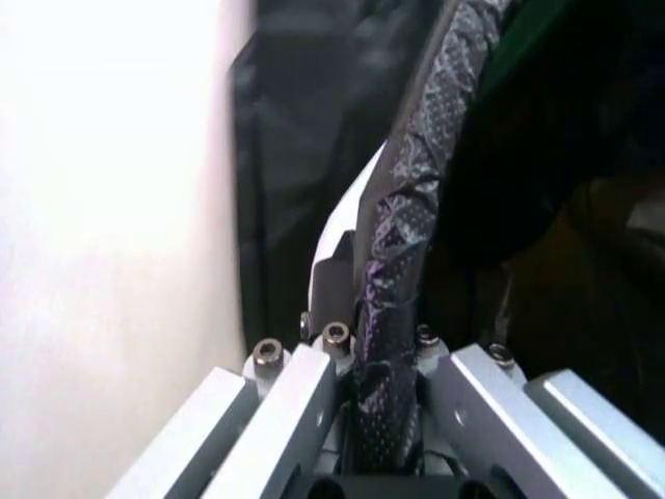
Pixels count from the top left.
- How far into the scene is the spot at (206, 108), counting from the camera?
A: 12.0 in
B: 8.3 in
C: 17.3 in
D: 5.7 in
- A: 12.0 in
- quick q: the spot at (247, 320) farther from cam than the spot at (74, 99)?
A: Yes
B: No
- A: Yes
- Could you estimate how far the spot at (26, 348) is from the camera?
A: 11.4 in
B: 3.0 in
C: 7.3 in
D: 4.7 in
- A: 11.4 in
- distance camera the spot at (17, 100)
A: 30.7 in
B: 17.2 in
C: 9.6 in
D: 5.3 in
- C: 9.6 in
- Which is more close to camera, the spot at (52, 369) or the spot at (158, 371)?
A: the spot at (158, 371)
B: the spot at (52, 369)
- B: the spot at (52, 369)
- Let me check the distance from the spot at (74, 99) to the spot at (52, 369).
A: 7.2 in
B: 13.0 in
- A: 7.2 in
